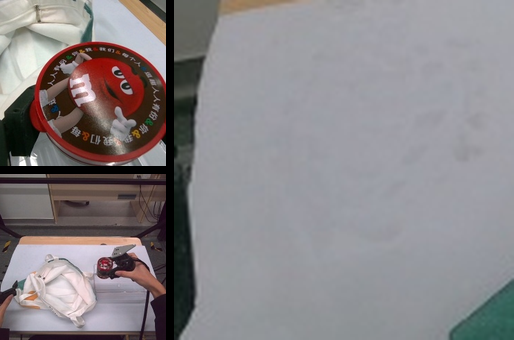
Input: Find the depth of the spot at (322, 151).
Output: It's 28.5 centimetres away.
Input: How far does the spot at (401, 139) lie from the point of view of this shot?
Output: It's about 28.2 centimetres away.
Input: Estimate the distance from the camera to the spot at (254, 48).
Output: Depth: 36.8 centimetres.
